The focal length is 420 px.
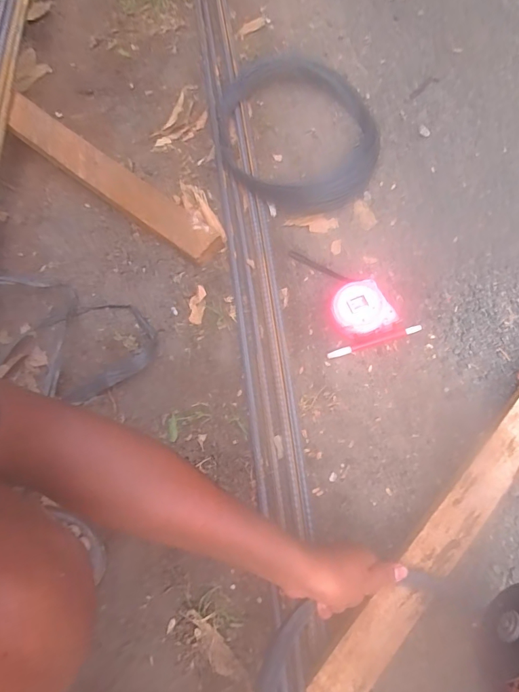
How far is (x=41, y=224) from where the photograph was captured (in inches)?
29.59

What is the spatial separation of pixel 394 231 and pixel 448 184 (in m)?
0.133

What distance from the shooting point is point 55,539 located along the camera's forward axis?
0.220 m

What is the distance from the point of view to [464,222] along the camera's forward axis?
2.162 feet

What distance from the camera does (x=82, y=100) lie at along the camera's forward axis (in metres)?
0.846

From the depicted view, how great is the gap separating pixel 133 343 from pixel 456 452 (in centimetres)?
49.2

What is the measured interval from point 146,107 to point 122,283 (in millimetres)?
368

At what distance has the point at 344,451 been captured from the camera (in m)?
0.574

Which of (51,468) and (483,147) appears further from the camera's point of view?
(483,147)

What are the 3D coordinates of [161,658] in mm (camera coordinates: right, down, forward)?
(-113, 378, 516)

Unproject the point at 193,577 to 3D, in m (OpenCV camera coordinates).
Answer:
(-0.077, 0.292, 0.536)

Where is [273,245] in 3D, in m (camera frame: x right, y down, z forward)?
(0.031, -0.164, 0.694)

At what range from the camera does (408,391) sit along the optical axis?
0.588 meters

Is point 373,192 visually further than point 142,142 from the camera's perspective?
No

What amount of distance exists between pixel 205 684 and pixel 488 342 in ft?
1.906

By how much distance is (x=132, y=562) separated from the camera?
55.4 cm

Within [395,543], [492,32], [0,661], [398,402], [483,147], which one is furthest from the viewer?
[492,32]

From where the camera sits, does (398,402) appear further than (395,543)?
Yes

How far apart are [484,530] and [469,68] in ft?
2.655

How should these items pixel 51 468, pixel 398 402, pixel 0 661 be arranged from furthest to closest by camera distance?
pixel 398 402 > pixel 51 468 > pixel 0 661

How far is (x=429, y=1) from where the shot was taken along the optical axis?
821 millimetres

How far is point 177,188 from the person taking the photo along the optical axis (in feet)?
2.404

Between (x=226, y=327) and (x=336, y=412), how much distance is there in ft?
0.687
